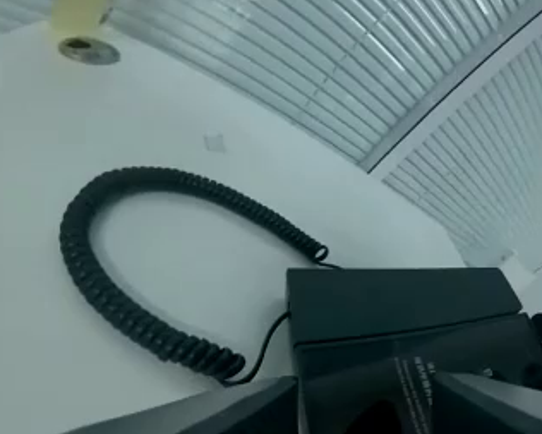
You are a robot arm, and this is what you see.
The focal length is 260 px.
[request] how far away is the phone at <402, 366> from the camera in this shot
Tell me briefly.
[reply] The range from the camera to the phone at <402, 366> is 0.108 meters.
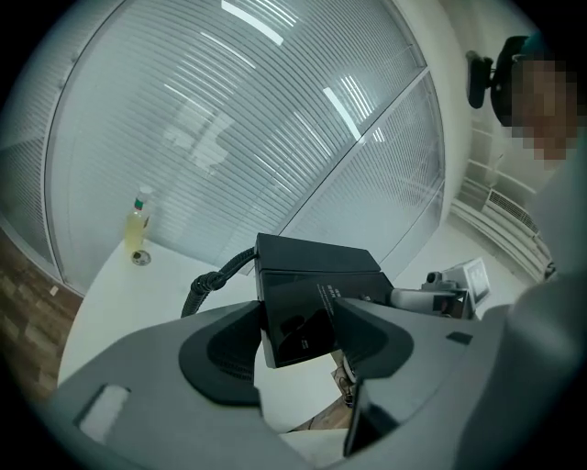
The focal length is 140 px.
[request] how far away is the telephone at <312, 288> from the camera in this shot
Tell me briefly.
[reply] The range from the camera to the telephone at <312, 288> is 0.101 meters.
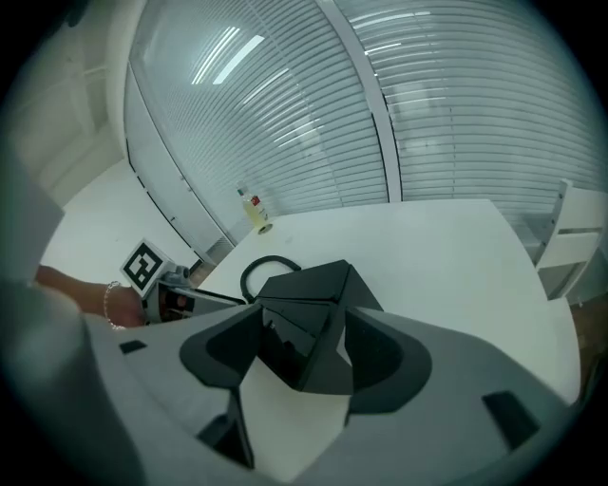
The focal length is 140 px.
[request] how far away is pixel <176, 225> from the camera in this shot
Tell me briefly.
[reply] The range from the camera to pixel <176, 225> is 1.834 meters.
